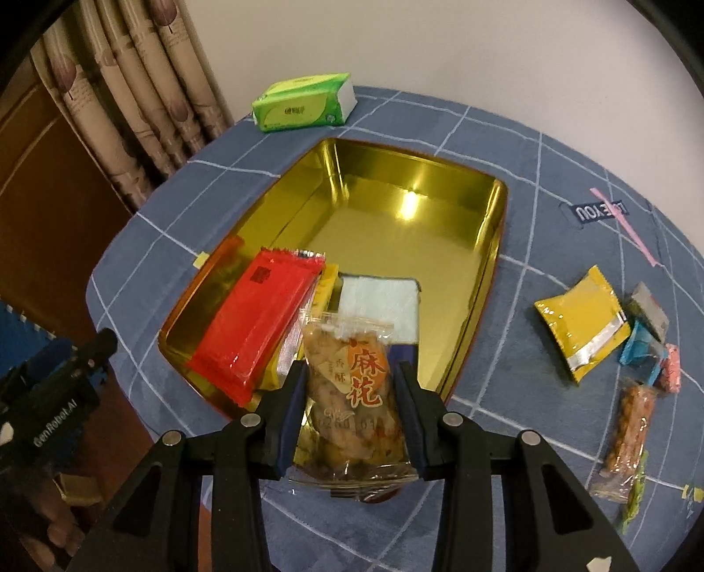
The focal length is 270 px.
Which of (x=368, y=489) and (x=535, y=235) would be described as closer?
(x=368, y=489)

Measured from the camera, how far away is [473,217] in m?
0.219

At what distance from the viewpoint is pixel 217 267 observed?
18.1 centimetres

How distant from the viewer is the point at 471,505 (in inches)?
1.69

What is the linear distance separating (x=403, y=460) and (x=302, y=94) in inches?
15.70

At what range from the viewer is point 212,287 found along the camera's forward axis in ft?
0.602

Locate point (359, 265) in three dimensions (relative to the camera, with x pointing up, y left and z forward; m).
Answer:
(0.026, -0.006, 0.211)

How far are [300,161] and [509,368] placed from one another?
234 mm

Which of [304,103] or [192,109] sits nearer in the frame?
[304,103]

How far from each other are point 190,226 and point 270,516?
0.973ft

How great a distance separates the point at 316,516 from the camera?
0.429 feet

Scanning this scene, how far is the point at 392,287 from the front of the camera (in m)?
0.179

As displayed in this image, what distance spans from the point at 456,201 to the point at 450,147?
0.365 feet

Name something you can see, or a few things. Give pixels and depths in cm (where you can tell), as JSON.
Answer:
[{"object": "pale blue packet", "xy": [378, 303], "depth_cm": 17.5}, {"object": "yellow packet", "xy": [580, 325], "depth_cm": 14.6}, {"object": "long clear snack bag", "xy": [629, 431]}, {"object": "red packet", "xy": [255, 325], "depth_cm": 16.3}, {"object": "gold tin", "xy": [396, 246], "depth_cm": 21.5}, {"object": "green tissue pack", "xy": [304, 103], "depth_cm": 29.5}]

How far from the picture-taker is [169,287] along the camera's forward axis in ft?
0.752

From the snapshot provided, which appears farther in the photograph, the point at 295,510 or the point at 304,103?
the point at 304,103

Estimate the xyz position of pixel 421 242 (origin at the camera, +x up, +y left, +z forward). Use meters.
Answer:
(0.046, -0.057, 0.213)

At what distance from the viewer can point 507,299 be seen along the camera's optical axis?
18.3 centimetres
